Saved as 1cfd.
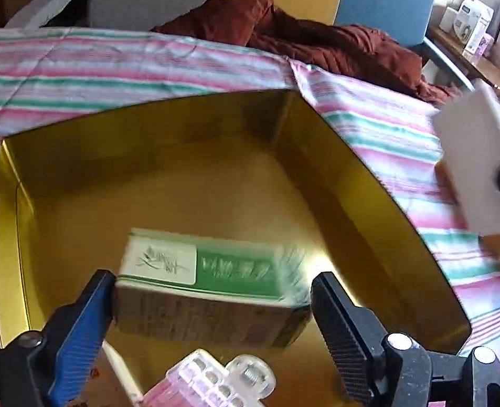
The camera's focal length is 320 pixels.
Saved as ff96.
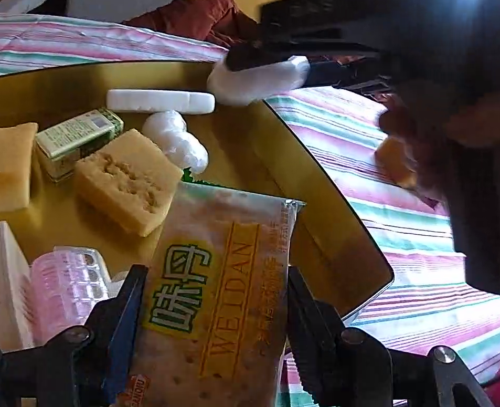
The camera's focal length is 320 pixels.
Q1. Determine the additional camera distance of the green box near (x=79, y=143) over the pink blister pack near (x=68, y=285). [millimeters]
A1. 75 millimetres.

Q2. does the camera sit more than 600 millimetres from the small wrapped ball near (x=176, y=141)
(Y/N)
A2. N.

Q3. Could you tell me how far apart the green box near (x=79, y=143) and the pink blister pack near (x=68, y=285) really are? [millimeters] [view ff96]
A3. 120 millimetres.

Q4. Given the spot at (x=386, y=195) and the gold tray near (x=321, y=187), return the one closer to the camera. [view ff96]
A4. The gold tray near (x=321, y=187).

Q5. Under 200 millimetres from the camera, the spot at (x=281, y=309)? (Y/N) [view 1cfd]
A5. Y.

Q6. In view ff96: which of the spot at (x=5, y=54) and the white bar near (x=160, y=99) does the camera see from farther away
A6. The spot at (x=5, y=54).

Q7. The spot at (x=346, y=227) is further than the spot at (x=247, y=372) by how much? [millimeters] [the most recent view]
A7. 145 millimetres.

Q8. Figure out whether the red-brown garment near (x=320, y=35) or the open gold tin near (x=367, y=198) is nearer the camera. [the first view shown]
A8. The open gold tin.

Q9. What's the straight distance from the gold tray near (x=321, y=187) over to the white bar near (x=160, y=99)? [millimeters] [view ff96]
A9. 153 millimetres.

